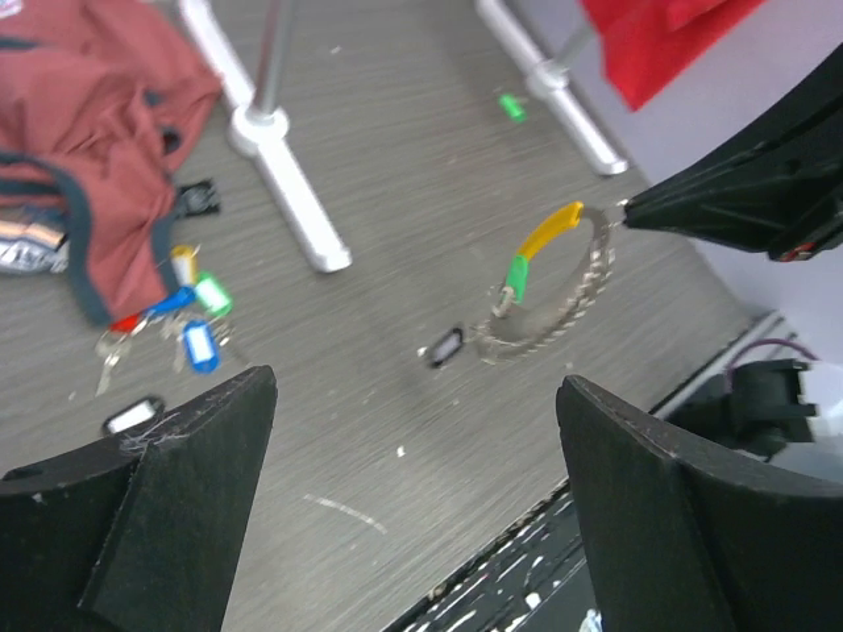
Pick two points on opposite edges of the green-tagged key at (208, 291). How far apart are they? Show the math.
Real span ≈ 4.5 cm
Opposite edges: (197, 277), (226, 314)
Span in pixels = √((226 - 197)² + (314 - 277)²) = 47 px
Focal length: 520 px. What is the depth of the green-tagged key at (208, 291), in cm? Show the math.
Distance = focal length × real span / span in pixels = 520 × 4.5 / 47 = 49.8 cm
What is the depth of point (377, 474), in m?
0.469
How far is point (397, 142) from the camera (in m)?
0.643
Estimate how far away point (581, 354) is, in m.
0.615
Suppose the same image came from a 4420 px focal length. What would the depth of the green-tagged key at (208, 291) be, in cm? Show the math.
Distance = focal length × real span / span in pixels = 4420 × 4.5 / 47 = 423.2 cm
